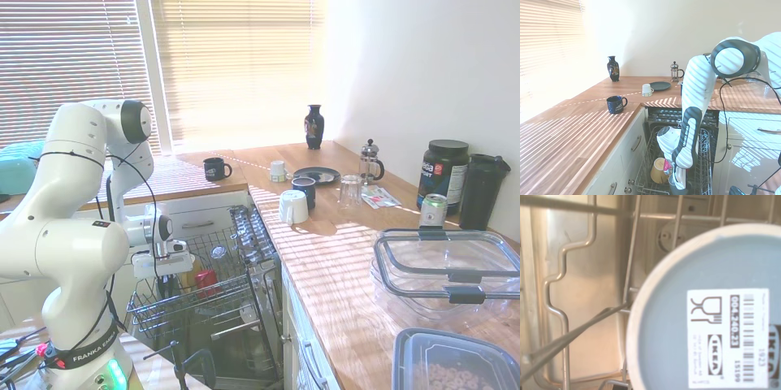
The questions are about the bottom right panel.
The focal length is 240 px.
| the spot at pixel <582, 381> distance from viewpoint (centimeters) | 33 |
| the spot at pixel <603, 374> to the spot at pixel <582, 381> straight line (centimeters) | 3 |
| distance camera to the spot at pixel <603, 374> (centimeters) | 33 |
